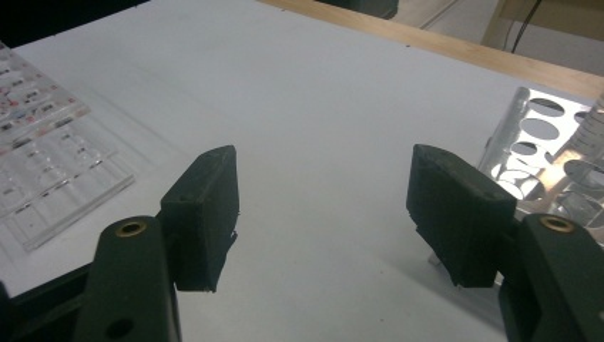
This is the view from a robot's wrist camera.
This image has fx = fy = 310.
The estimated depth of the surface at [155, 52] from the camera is 0.378 metres.
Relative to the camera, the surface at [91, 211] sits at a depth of 0.221 metres.
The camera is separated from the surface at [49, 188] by 0.233 metres.
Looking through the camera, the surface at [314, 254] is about 0.197 metres away.
